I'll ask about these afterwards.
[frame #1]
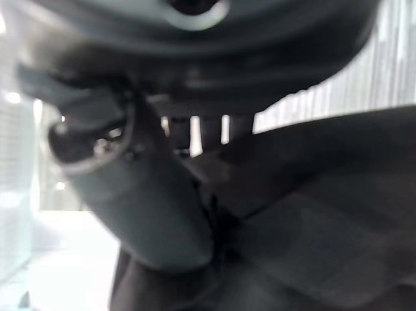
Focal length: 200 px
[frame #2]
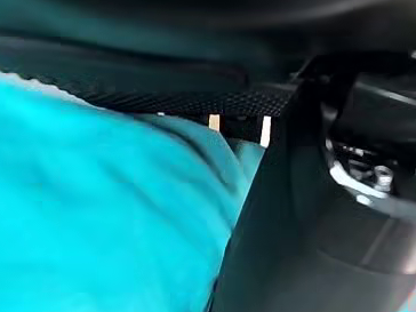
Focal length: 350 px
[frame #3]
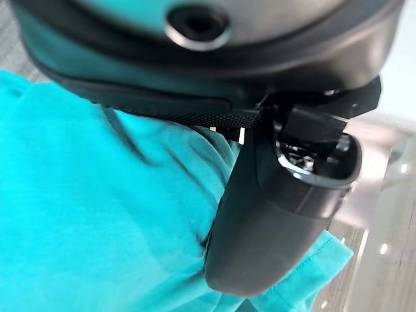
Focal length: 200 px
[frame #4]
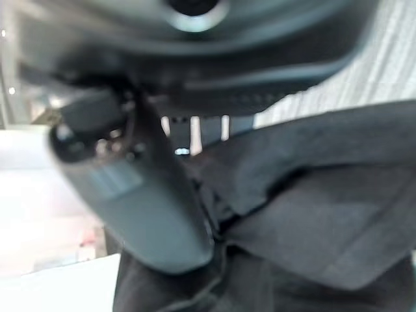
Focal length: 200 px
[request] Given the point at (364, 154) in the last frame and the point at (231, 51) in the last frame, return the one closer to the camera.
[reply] The point at (231, 51) in the last frame
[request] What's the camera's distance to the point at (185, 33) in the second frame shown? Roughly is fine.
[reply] 6 centimeters
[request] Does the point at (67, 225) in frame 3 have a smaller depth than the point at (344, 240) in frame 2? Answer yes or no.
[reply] No
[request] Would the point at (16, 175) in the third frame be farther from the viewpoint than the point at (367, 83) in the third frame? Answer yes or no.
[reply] Yes
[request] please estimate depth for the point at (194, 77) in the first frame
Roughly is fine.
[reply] 7 centimeters
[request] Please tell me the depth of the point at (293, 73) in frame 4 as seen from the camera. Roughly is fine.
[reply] 7 centimeters
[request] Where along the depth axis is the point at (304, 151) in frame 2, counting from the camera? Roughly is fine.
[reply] 7 centimeters
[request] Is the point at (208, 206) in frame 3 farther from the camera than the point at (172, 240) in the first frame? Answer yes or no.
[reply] Yes
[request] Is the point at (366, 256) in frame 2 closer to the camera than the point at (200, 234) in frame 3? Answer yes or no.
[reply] Yes
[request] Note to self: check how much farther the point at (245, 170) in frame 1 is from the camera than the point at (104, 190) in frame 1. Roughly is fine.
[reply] 3 centimeters
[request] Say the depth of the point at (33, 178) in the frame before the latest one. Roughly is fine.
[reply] 9 centimeters
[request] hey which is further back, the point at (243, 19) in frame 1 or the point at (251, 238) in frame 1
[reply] The point at (251, 238) in frame 1
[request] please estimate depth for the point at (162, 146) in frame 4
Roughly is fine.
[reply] 7 centimeters
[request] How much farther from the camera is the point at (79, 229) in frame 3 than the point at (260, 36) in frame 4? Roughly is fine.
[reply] 3 centimeters
